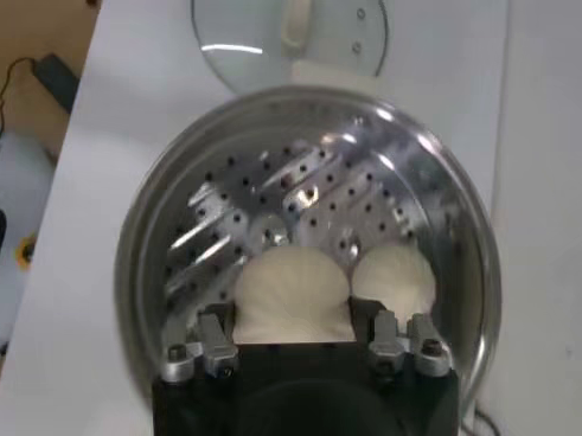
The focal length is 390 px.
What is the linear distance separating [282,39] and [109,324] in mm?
428

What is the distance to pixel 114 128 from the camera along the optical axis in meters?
0.486

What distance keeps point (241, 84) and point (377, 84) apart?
19.7cm

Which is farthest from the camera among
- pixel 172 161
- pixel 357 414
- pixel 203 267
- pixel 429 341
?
pixel 203 267

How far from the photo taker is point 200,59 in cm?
52.4

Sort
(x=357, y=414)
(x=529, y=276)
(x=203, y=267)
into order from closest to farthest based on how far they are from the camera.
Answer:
(x=357, y=414), (x=203, y=267), (x=529, y=276)

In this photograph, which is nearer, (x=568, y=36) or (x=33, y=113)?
(x=568, y=36)

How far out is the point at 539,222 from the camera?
59.0cm

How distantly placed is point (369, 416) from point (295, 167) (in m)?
0.261

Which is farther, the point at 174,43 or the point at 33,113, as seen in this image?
the point at 33,113

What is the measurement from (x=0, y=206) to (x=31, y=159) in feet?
0.438

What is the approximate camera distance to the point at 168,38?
519 mm

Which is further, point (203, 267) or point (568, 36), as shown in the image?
point (568, 36)

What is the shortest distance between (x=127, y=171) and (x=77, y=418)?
0.962ft

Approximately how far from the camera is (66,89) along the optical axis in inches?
45.64

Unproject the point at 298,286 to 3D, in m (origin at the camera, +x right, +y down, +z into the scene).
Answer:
(0.004, 0.040, 0.226)

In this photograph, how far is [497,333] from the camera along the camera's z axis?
1.021ft

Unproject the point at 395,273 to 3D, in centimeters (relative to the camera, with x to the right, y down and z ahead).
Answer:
(8.8, 4.7, 33.2)

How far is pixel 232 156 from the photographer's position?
13.81 inches

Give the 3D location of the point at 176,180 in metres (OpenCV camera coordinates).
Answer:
(-0.092, -0.030, 0.311)

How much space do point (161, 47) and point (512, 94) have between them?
0.531 metres

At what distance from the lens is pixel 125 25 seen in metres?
0.508

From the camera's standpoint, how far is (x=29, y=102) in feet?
3.779
